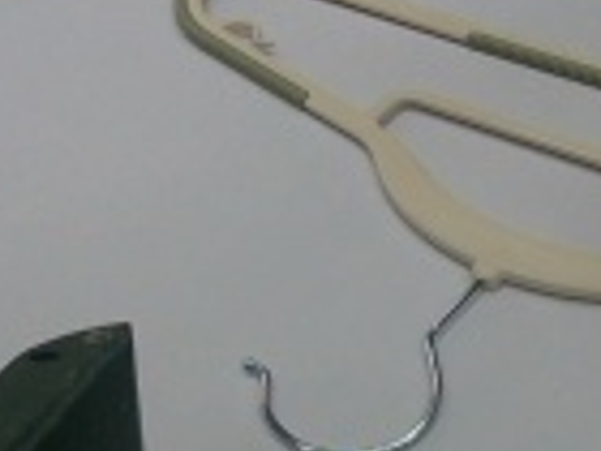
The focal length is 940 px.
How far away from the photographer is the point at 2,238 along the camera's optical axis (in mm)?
305

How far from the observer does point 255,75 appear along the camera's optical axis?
14.39 inches

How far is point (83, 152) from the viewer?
33.9cm

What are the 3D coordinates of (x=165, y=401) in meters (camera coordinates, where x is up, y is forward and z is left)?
(-0.046, 0.246, 0.035)

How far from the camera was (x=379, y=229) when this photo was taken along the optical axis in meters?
0.293

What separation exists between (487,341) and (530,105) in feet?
0.400

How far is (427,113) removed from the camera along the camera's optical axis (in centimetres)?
34.3

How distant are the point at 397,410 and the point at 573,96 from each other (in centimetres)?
16.4

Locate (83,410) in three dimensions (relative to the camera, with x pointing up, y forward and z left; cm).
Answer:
(-1.7, 8.5, 1.9)

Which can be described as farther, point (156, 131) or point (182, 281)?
point (156, 131)

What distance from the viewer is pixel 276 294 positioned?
0.274 metres

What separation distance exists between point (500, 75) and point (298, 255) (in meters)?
0.127

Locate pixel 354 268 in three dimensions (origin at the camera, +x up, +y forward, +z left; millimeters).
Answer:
(-13, 279, -17)

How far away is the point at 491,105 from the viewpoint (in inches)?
13.50

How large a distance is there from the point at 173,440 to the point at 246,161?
11.9cm

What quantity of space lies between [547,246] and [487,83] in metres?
0.098

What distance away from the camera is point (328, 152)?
1.076ft

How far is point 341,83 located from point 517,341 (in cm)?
14.7

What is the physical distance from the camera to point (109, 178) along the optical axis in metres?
0.325
